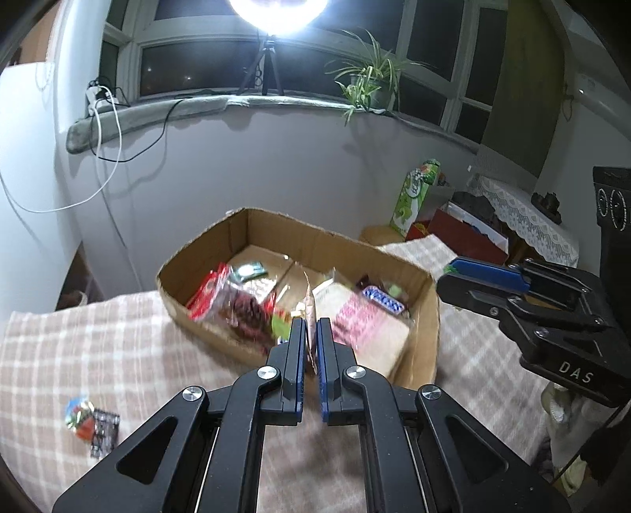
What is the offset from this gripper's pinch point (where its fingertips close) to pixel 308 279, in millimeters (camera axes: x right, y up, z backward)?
(-4, 14, -176)

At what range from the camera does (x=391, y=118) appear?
643 millimetres

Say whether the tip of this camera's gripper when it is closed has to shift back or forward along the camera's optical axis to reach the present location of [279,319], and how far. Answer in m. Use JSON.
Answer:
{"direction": "forward", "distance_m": 0.052}

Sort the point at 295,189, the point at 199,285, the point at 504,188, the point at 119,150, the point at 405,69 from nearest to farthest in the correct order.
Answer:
1. the point at 199,285
2. the point at 119,150
3. the point at 295,189
4. the point at 504,188
5. the point at 405,69

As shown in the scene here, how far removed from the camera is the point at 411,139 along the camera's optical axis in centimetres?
72.4

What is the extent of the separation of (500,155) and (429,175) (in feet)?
2.160

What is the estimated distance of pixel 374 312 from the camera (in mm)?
223

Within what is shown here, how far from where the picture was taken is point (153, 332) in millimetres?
211

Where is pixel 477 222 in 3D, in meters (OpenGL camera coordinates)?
(0.649, 0.157, -0.778)

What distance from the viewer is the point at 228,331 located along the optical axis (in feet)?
0.588

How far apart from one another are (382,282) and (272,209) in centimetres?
49.1

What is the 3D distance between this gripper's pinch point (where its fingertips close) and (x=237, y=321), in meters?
0.074

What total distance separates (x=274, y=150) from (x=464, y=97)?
198.7cm

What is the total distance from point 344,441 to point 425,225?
0.836 metres

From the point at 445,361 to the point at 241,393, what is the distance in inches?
10.33

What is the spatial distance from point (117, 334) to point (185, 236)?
1.564 ft

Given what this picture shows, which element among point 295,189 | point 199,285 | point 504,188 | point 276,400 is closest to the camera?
point 276,400

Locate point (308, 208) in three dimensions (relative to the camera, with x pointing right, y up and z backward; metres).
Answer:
(-0.009, 0.172, -0.749)

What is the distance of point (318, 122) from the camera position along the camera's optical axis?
1.895ft

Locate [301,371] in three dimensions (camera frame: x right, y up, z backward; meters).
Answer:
(-0.004, -0.039, -0.082)

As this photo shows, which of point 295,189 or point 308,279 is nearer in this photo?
point 308,279

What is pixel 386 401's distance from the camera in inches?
2.47

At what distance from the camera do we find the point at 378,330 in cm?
21.1

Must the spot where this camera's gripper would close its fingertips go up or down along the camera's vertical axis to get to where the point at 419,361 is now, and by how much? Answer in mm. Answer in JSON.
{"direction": "down", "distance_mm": 56}

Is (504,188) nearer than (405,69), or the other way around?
(504,188)

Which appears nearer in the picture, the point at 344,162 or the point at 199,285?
the point at 199,285

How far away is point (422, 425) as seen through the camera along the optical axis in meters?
0.056
